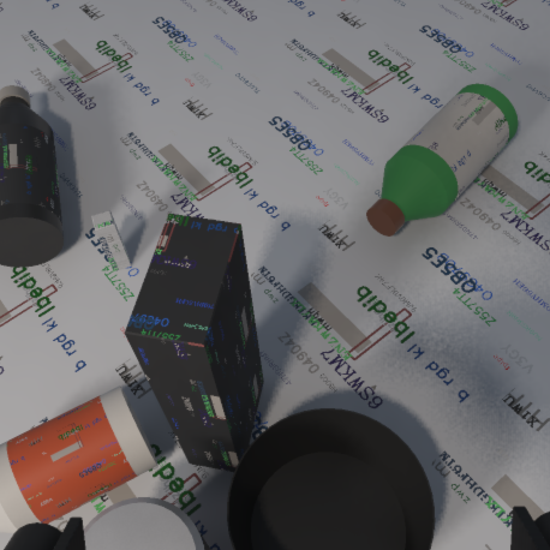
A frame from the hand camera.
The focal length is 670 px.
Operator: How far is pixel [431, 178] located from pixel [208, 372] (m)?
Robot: 0.295 metres
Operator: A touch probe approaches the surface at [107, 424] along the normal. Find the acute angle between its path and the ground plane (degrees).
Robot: 85°
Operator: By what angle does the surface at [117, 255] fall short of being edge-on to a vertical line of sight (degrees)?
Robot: 0°
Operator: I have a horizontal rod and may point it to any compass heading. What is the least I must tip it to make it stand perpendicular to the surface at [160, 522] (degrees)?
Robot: 90°
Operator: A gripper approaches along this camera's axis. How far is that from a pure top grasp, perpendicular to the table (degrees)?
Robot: 33°
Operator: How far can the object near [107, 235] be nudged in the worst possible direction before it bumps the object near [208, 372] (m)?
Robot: 0.129 metres
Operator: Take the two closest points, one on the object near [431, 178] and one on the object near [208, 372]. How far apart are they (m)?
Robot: 0.161 metres
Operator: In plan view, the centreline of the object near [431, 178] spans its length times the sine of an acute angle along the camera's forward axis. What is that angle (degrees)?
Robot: 49°
